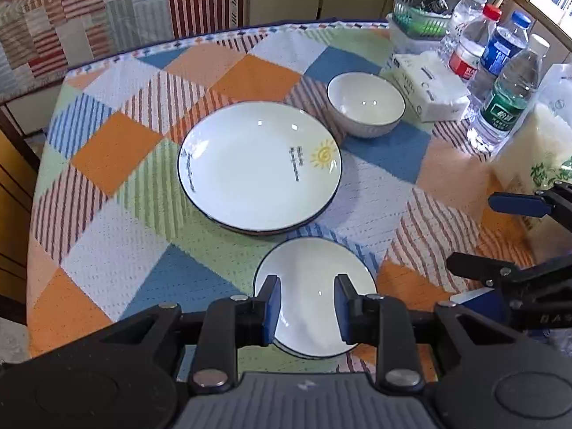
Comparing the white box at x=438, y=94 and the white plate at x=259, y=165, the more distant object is the white box.
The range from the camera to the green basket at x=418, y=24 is 56 centimeters.
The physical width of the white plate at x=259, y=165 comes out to 20 centimeters.
